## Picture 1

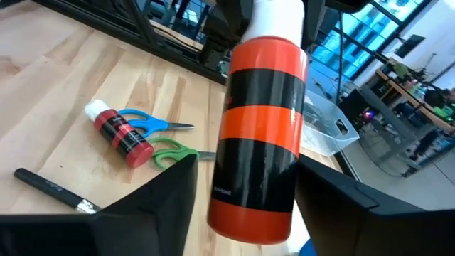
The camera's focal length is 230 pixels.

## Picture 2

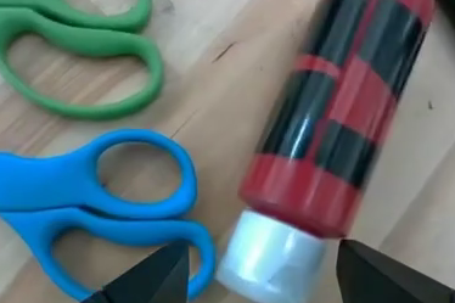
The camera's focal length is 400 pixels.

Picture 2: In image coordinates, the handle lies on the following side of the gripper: left.
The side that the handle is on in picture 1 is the left.
